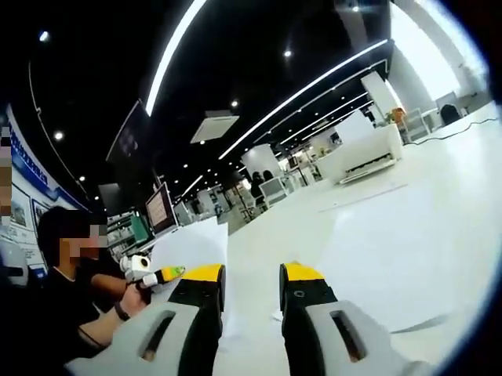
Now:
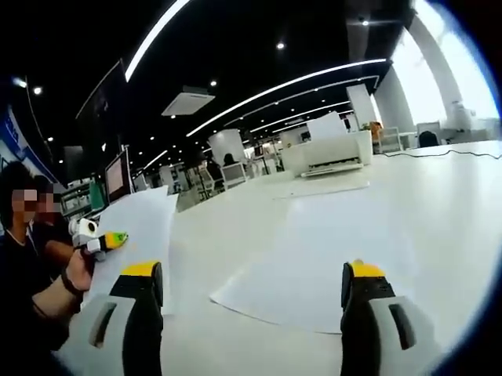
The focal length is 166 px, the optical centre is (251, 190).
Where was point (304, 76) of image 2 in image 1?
[319, 77]
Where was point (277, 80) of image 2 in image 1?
[294, 87]
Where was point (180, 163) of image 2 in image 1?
[217, 185]
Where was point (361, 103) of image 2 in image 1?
[379, 91]
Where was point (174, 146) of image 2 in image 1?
[209, 170]
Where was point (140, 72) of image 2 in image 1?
[160, 106]
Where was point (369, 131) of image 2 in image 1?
[394, 124]
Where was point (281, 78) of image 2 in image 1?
[297, 85]
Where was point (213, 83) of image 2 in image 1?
[234, 103]
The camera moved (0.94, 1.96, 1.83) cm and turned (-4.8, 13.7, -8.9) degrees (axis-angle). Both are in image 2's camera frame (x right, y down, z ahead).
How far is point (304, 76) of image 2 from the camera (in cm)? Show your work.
In image 1: (319, 77)
Lens distortion: too large to triangulate
Depth by eye ≈ 311.2 cm
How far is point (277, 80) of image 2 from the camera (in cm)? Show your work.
In image 1: (294, 87)
Lens distortion: too large to triangulate
Depth by eye ≈ 342.4 cm
